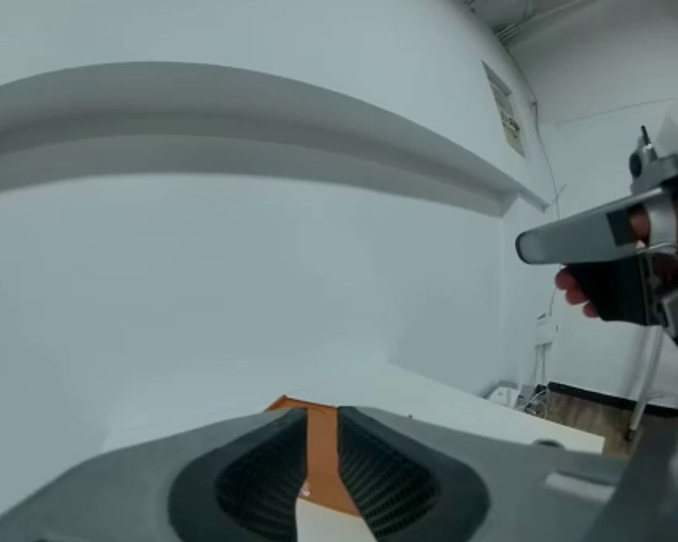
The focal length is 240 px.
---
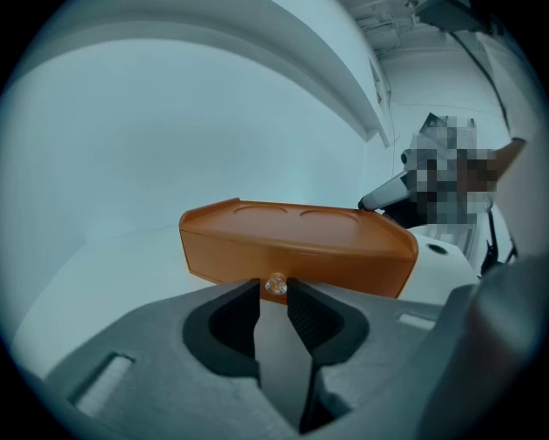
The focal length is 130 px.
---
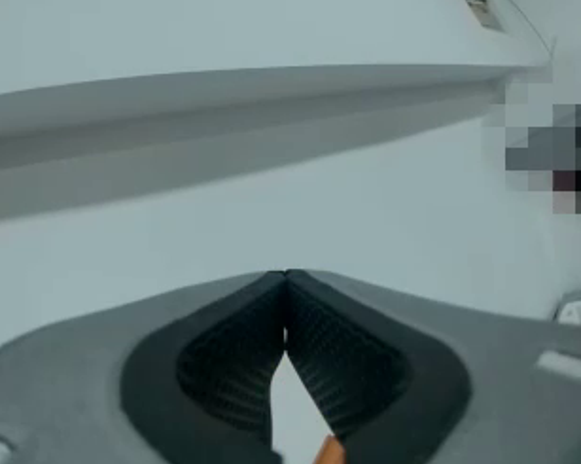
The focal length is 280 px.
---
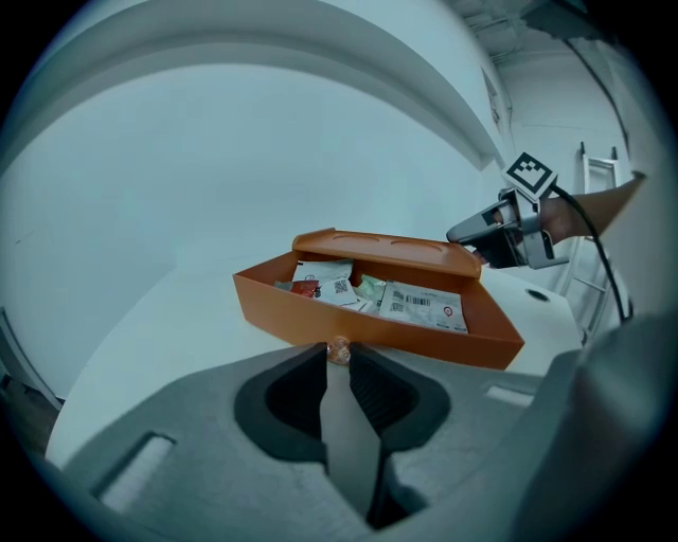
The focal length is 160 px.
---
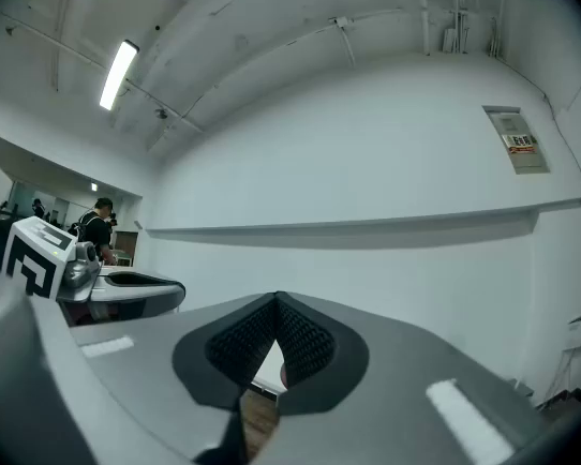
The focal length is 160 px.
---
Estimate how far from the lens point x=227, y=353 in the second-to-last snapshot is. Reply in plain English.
Roughly 13.7 centimetres from the viewpoint.

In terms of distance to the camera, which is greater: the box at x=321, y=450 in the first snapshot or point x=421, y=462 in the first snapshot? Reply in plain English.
The box at x=321, y=450 in the first snapshot is further.

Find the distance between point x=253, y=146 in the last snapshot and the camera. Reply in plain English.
Depth: 140.9 centimetres.

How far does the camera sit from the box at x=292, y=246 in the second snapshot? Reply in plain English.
It's about 10.6 centimetres away.

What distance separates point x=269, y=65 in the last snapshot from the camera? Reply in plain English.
Depth: 118.6 centimetres.

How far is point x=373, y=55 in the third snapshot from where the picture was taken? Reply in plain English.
Point x=373, y=55 in the third snapshot sits about 52.5 centimetres away.

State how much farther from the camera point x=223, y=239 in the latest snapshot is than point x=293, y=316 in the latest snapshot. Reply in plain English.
It's 148.2 centimetres deeper.

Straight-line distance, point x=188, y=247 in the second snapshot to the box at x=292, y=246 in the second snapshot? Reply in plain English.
Looks like 12.4 centimetres.

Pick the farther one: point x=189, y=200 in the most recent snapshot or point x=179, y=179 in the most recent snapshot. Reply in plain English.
Looks like point x=179, y=179 in the most recent snapshot.

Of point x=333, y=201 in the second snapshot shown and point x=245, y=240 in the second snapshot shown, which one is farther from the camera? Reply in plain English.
Point x=333, y=201 in the second snapshot shown sits farther back.

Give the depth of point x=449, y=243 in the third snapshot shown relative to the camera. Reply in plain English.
It's about 79.8 centimetres away.

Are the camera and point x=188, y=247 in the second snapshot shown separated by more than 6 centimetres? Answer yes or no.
yes

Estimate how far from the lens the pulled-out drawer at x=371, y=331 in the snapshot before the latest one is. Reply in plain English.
Approximately 10.8 centimetres.

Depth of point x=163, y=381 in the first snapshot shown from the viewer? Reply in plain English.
It's about 40.5 centimetres away.

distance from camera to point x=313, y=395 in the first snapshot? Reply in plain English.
Depth: 55.8 centimetres.

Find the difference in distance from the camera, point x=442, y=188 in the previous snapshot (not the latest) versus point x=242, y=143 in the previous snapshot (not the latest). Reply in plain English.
41.2 centimetres, approximately.

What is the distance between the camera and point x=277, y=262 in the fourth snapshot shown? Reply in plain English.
Roughly 18.4 centimetres from the viewpoint.

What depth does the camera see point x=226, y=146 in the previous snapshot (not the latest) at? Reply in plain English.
Approximately 28.2 centimetres.

